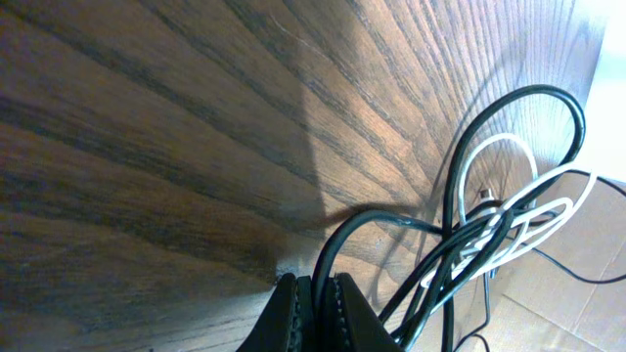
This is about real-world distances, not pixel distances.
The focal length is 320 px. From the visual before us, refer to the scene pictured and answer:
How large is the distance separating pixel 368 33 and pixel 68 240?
3.11 inches

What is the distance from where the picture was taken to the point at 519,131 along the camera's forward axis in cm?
25.0

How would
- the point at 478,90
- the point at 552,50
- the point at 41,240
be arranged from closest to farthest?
the point at 41,240
the point at 478,90
the point at 552,50

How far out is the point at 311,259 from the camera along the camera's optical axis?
4.13 inches

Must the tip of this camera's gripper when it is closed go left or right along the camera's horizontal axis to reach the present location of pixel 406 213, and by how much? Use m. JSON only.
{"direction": "right", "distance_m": 0.043}

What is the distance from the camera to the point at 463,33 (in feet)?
0.402

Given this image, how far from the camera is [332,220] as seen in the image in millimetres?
105

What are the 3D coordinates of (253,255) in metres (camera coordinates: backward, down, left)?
(-0.084, 0.021, 0.016)

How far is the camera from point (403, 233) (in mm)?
151

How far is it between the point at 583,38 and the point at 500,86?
21.6 centimetres

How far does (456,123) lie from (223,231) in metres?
0.125

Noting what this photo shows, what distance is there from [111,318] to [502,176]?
0.283 meters

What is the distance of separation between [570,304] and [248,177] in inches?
42.17

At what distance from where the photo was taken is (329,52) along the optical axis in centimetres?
7.6

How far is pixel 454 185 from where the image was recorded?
16.3 centimetres

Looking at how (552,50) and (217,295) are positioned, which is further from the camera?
(552,50)

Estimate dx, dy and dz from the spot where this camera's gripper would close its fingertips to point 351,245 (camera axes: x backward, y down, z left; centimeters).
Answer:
(-2.2, -0.8, -1.4)

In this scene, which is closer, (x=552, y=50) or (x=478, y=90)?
(x=478, y=90)

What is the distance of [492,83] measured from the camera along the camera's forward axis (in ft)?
0.553

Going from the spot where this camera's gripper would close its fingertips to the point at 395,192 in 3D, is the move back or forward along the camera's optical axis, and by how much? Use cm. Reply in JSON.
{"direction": "forward", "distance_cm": 3.7}

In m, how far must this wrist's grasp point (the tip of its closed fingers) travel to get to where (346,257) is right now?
0.026

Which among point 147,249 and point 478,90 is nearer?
point 147,249

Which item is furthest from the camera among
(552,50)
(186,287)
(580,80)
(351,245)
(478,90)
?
(580,80)

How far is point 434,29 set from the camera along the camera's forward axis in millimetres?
106

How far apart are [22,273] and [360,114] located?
0.267 feet

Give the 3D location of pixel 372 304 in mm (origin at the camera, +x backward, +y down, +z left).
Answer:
(-156, 63, -28)

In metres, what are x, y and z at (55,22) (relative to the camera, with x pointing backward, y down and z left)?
(-0.040, -0.020, 0.033)
